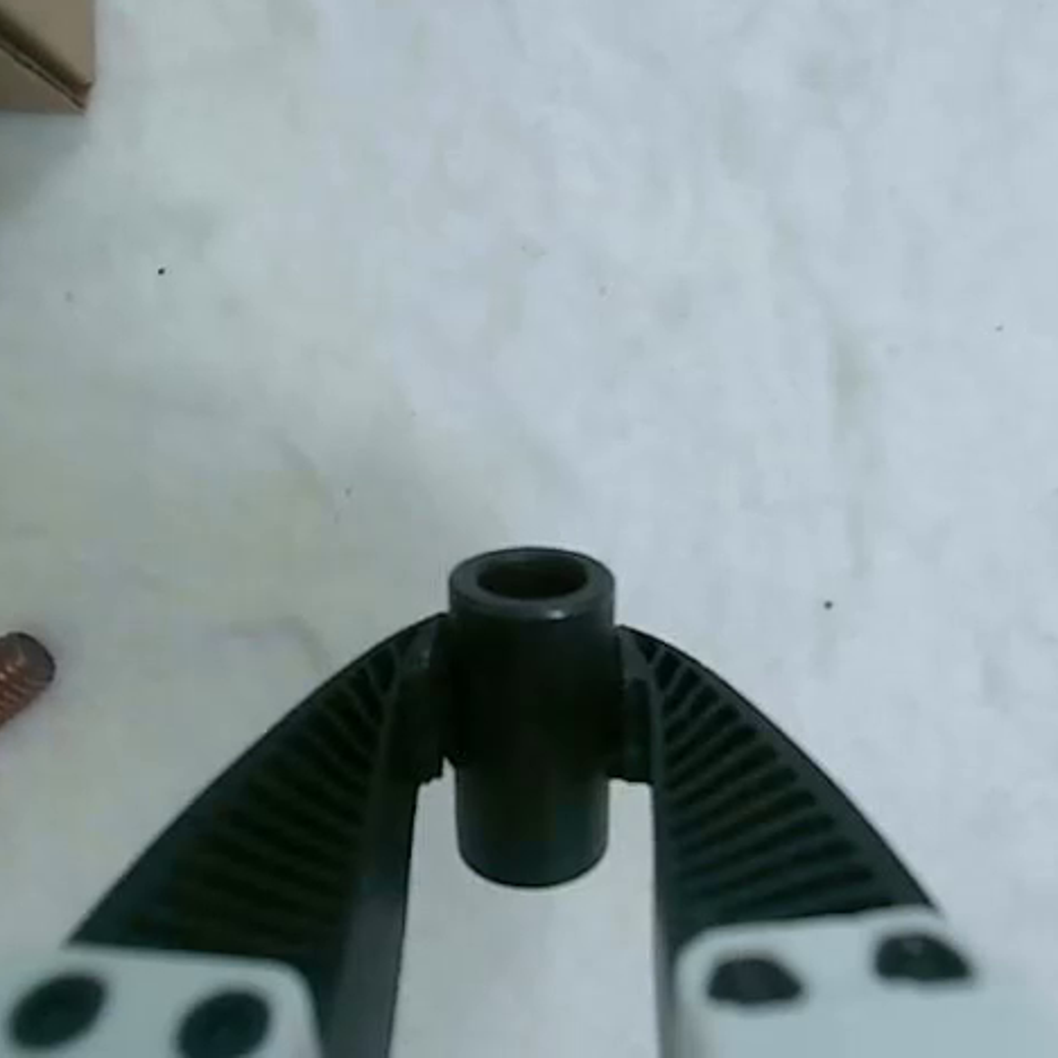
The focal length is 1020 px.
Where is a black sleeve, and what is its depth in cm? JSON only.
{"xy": [532, 731], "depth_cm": 11.6}
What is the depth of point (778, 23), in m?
0.145
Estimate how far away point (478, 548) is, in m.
0.148
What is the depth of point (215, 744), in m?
0.148
